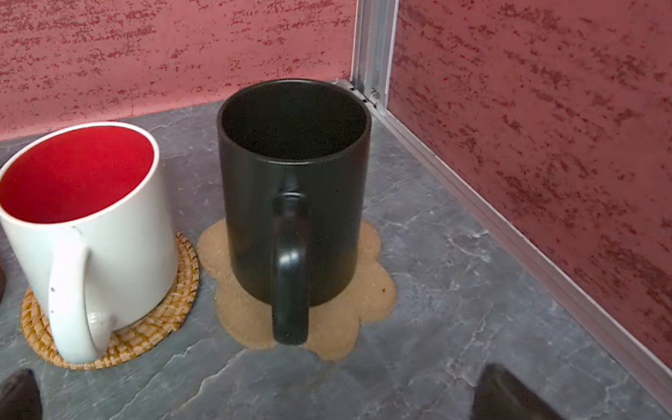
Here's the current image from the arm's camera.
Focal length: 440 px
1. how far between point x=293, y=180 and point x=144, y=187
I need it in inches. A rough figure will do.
3 in
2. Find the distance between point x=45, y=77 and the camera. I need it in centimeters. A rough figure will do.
38 cm
